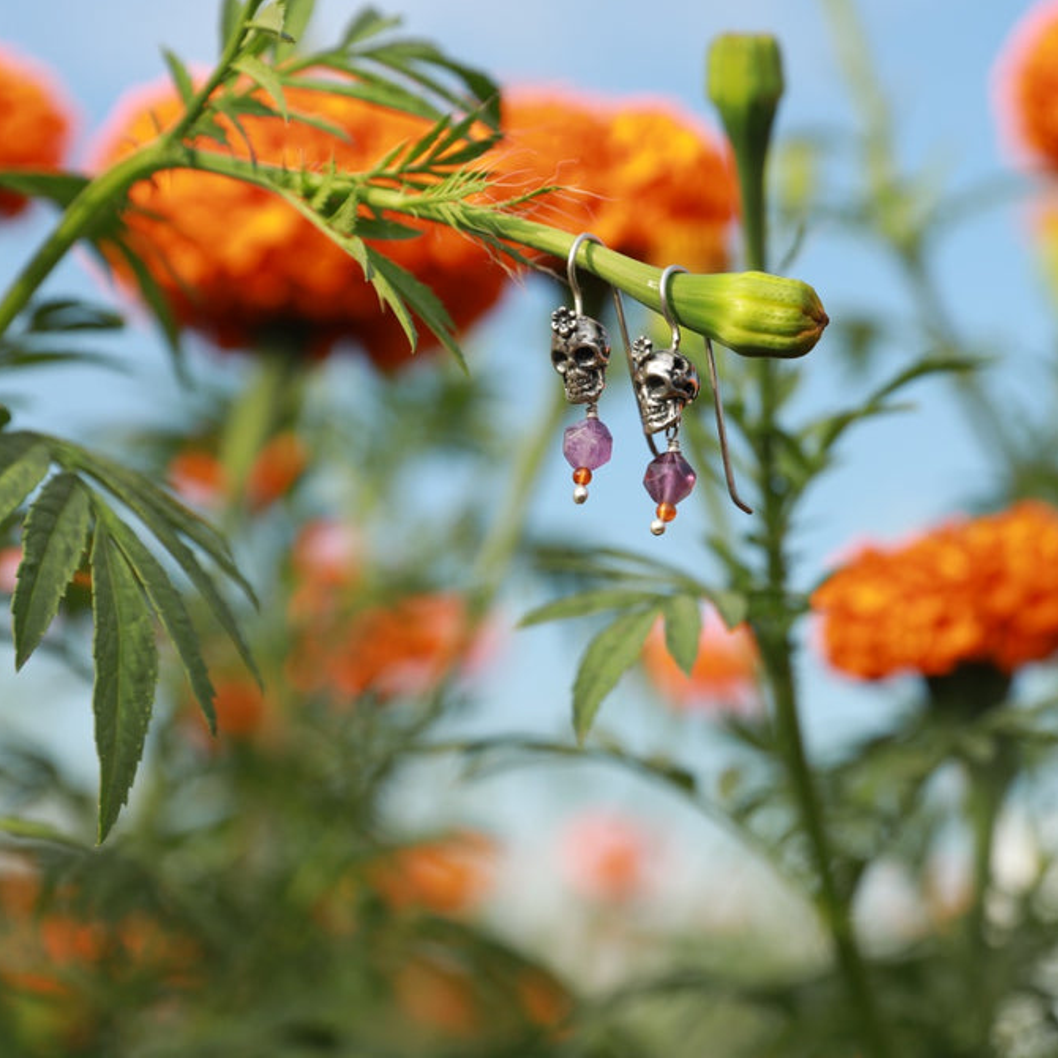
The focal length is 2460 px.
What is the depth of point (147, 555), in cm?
37.7
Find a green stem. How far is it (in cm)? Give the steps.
Location: (695, 292)
Endpoints: (183, 150), (818, 329)
Size in pixels = sqrt((818 - 183)^2 + (329 - 150)^2) = 660 px
Physical size: about 8.7 cm
Depth = focal length * physical size / size in pixels = 2460 * 8.7 / 660 = 32.4 cm
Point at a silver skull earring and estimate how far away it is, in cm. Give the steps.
Location: (581, 376)
Endpoints: (574, 240), (585, 499)
Size in pixels = sqrt((585 - 574)^2 + (499 - 240)^2) = 259 px
Physical size: about 3.7 cm
Depth = focal length * physical size / size in pixels = 2460 * 3.7 / 259 = 35.1 cm
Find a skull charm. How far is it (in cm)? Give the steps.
Location: (662, 386)
Endpoints: (649, 340), (668, 428)
Size in pixels = sqrt((668 - 649)^2 + (428 - 340)^2) = 90 px
Physical size: about 1.3 cm
Depth = focal length * physical size / size in pixels = 2460 * 1.3 / 90 = 35.5 cm
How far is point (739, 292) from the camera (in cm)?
31.8
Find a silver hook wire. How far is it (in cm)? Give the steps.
Location: (712, 378)
Endpoints: (664, 269), (747, 513)
Size in pixels = sqrt((747 - 664)^2 + (513 - 269)^2) = 258 px
Physical size: about 3.6 cm
Depth = focal length * physical size / size in pixels = 2460 * 3.6 / 258 = 34.3 cm
